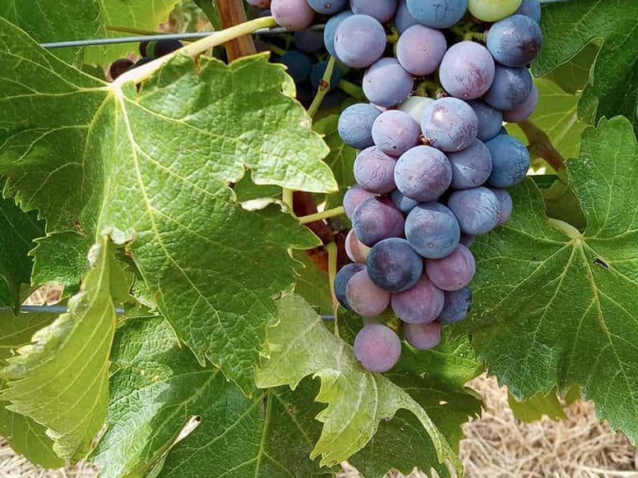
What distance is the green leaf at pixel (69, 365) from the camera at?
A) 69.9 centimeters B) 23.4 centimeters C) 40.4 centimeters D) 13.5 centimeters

C) 40.4 centimeters

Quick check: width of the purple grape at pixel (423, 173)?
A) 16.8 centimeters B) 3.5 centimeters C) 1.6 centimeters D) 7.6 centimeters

C) 1.6 centimeters

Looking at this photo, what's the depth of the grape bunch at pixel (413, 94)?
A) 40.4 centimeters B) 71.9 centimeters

A) 40.4 centimeters

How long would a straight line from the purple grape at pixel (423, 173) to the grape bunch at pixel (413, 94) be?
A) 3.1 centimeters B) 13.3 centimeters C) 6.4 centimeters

A) 3.1 centimeters

